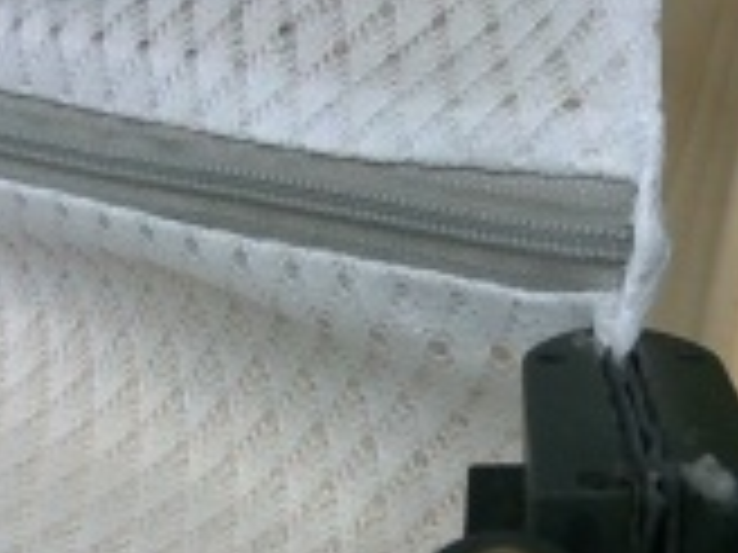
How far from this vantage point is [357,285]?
122mm

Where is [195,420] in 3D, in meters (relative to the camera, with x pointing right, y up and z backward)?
(-0.020, -0.017, -0.120)

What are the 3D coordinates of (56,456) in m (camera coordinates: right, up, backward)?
(-0.035, -0.021, -0.118)

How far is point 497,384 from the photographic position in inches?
4.51

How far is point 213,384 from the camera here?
4.85 inches

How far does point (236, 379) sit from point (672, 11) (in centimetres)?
11.4

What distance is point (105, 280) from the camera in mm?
138

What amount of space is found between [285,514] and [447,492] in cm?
1.8

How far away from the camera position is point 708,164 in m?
0.157

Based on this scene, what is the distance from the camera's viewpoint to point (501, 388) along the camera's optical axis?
0.375 ft

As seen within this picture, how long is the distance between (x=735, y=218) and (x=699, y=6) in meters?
0.054

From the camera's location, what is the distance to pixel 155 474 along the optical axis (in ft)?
0.374

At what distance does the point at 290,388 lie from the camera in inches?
4.76

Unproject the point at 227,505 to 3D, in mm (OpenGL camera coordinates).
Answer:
(-15, -25, -109)

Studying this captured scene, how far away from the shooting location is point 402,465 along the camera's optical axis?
0.364 ft
